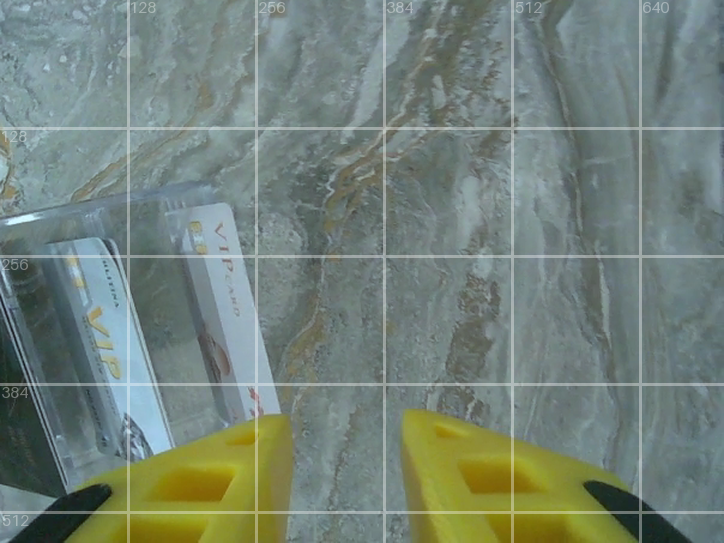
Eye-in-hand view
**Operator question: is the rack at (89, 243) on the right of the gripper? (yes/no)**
no

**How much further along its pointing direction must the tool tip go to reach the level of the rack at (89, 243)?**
approx. 66 mm

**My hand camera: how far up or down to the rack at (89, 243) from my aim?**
up: 12 mm

